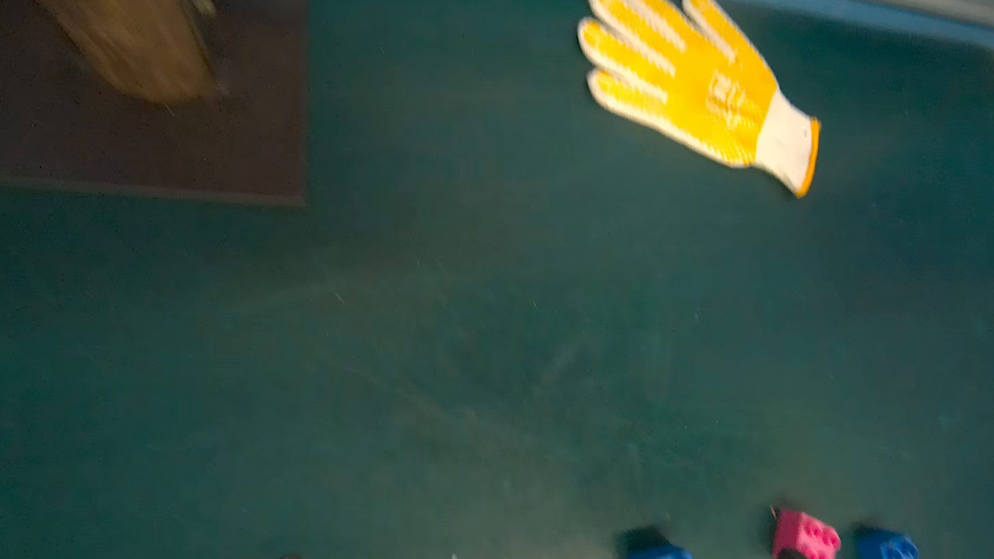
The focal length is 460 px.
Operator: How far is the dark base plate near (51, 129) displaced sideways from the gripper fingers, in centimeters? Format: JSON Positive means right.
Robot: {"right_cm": -23.6}
